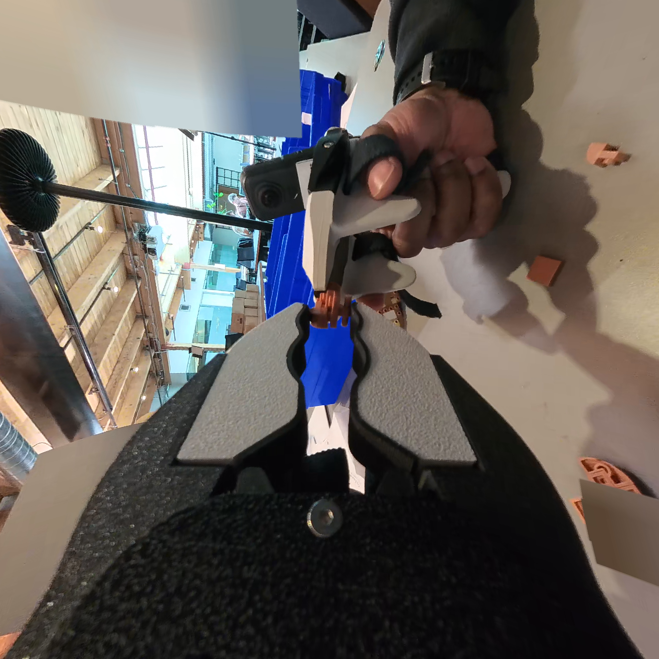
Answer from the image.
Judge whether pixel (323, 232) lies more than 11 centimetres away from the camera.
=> Yes
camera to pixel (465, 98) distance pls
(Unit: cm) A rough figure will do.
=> About 19 centimetres
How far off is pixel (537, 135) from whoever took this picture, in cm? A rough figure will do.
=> About 18 centimetres
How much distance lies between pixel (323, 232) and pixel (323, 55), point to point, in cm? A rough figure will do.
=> About 130 centimetres
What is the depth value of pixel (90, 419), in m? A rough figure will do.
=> About 3.25 metres
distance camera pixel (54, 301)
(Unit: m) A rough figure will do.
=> About 3.87 metres
